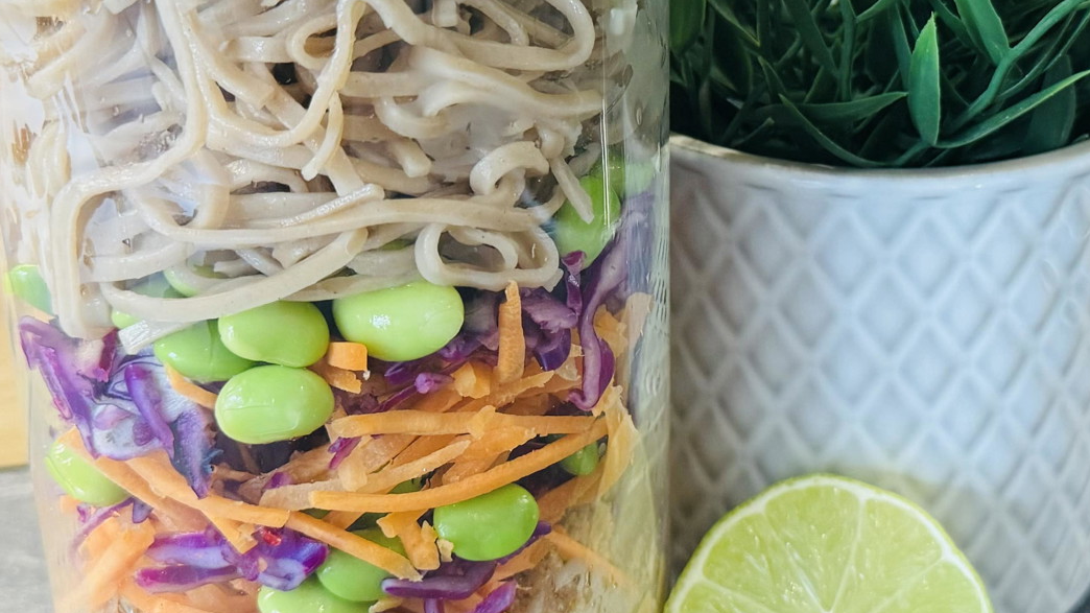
- width of the edamame bean at (401, 319)? Tell me briefly.
- My estimate is 10 mm.
- Checking: how far is the edamame bean at (401, 319) from my camera right now? Tell me briefly.
- The edamame bean at (401, 319) sits about 287 mm away.
- Roughly how long would you say the shredded carrot at (461, 487) is? Tell me briefly.
- About 40 mm.
- How far back from the lens is the lime half at (829, 580)? Tell me briefly.
- That's 345 mm.
